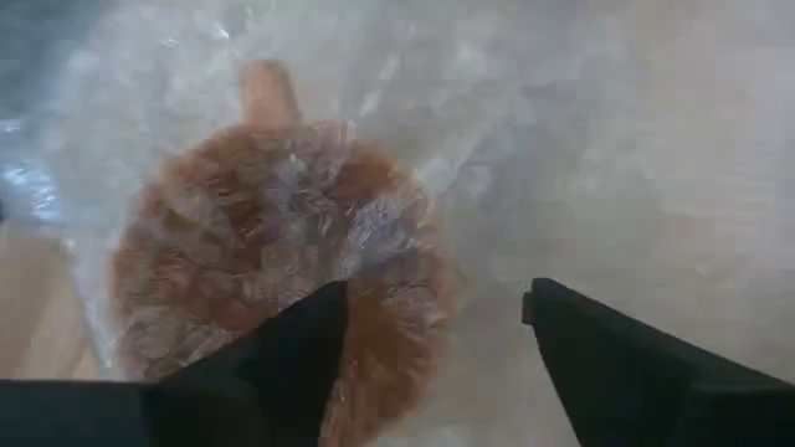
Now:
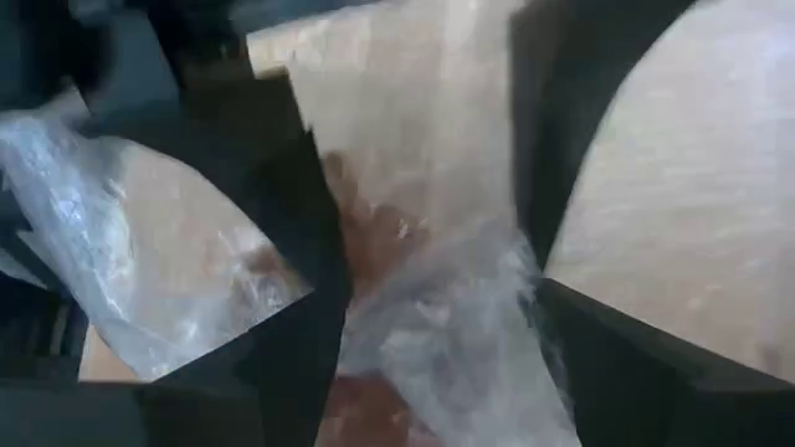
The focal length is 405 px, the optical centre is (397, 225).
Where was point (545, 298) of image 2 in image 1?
on the gripper
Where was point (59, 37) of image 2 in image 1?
moved
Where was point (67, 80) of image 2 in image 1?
moved
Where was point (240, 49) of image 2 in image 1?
moved
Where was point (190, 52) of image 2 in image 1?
moved
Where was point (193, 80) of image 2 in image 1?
moved
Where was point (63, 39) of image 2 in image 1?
moved
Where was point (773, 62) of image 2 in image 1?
out of view
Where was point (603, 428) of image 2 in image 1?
on the gripper
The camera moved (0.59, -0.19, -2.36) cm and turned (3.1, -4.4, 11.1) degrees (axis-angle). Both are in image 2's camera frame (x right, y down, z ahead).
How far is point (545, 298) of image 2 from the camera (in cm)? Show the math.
Same point in image 1: it moves with the camera, so can't triangulate
Estimated depth: about 9.8 cm
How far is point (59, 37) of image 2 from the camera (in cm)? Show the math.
Same point in image 1: it moved, so can't triangulate
Estimated depth: about 9.3 cm
